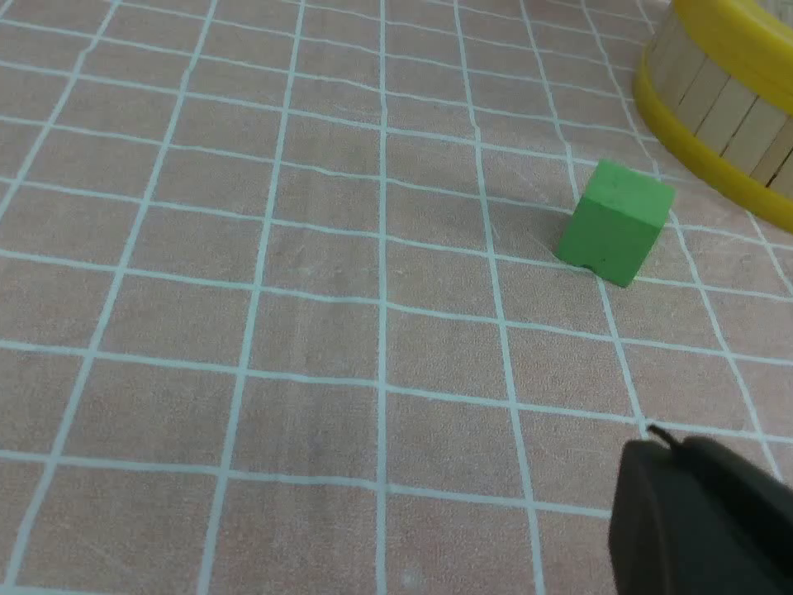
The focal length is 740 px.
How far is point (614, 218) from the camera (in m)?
0.30
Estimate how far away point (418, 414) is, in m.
0.25
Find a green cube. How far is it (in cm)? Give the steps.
Pixel: (615, 222)
Edge pixels: (592, 271), (640, 174)
Size in the image = √((640 − 592)² + (271 − 174)²) = 108 px
Physical size ≈ 4.6 cm
Distance = focal length × physical size / size in the image = 740 × 4.6 / 108 = 31.5 cm
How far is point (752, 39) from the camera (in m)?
0.36
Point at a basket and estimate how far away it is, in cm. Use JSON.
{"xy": [771, 140], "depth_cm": 36.5}
